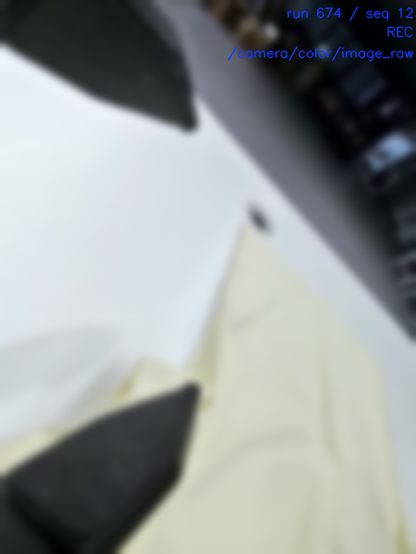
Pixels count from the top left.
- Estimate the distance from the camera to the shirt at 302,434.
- Roughly 284 mm from the viewpoint.
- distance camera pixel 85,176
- 254 mm.
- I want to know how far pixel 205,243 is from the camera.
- Estimated at 331 mm.
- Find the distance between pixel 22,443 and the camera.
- It's 144 mm away.
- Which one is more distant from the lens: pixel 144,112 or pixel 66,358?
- I'd go with pixel 66,358.
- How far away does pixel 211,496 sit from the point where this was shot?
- Maybe 195 mm.
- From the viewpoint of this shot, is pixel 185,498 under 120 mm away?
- No
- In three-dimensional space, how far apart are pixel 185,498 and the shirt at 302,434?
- approx 160 mm
